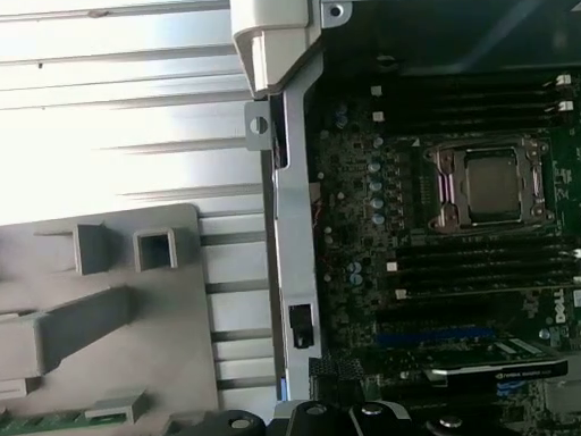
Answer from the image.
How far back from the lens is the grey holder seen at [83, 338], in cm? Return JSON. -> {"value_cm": 29}
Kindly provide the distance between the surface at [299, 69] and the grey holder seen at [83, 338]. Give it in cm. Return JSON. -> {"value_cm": 21}
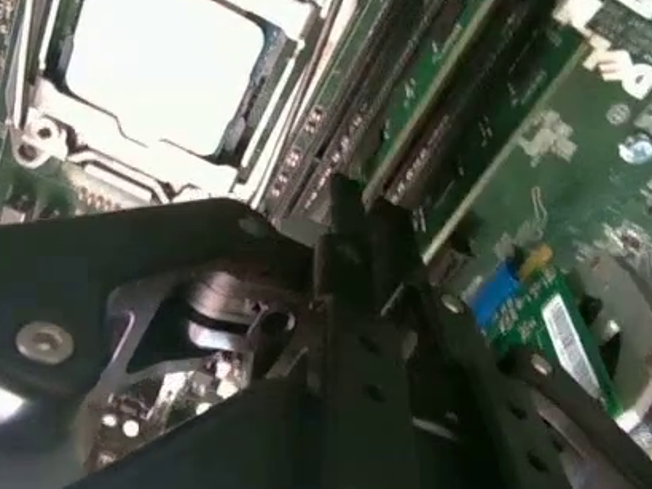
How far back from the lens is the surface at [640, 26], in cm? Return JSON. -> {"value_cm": 15}
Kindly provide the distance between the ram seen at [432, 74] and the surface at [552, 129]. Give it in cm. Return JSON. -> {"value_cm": 4}
